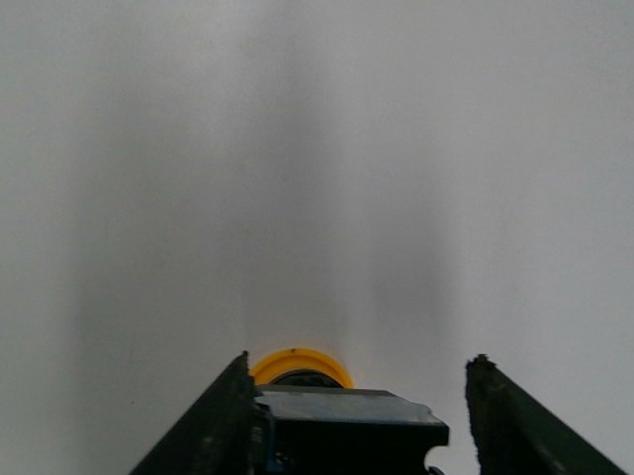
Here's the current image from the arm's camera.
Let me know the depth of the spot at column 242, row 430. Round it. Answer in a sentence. It's roughly 8 cm from the lens.
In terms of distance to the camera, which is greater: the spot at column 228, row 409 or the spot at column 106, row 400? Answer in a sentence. The spot at column 106, row 400 sits farther back.
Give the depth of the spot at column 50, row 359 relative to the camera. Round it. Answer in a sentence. It's roughly 15 cm from the lens.
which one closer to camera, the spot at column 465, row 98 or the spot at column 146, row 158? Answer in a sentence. It's the spot at column 146, row 158.
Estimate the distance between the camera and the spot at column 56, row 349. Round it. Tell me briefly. Approximately 15 cm.
